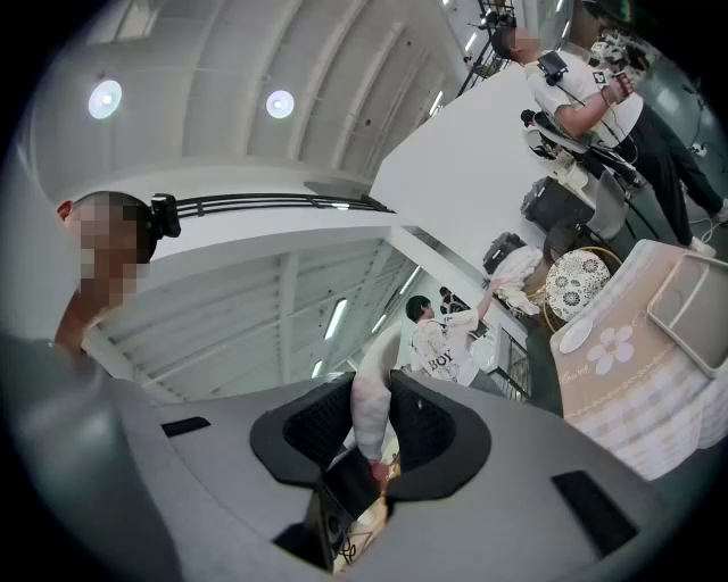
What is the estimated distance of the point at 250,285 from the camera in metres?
1.598

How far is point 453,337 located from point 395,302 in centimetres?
458.6

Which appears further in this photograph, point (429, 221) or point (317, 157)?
point (317, 157)

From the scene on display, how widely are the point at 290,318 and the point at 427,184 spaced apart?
307.4 centimetres

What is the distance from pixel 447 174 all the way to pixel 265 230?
9.221 feet

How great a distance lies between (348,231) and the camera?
1759 millimetres

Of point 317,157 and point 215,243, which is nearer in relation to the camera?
point 215,243

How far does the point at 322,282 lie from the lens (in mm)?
2493

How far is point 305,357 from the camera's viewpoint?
149.17 inches

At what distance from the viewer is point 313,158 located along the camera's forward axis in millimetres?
4238

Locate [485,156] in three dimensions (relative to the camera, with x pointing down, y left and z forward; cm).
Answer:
(-202.1, -175.9, 192.2)

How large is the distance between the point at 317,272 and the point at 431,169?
8.346 ft

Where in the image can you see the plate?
(577,333)

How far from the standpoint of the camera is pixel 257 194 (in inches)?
71.59

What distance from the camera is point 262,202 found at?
1.769 metres

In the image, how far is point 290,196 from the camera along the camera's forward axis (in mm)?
2170

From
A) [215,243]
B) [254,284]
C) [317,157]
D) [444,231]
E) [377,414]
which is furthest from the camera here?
[317,157]

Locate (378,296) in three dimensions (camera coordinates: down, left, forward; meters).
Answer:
(0.181, -0.263, 4.774)
